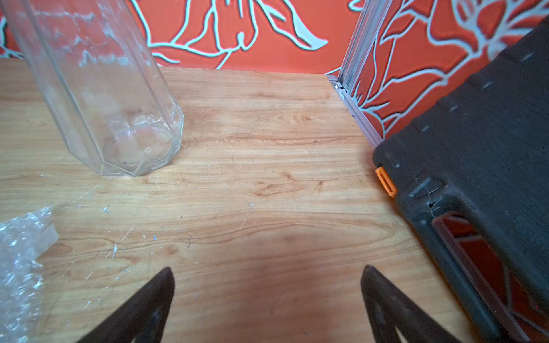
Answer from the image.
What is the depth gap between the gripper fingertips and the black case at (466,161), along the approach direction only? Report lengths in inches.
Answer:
3.5 in
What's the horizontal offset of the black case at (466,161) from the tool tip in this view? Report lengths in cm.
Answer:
right by 16.7 cm
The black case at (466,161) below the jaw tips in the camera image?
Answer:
no
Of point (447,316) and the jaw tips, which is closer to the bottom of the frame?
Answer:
point (447,316)
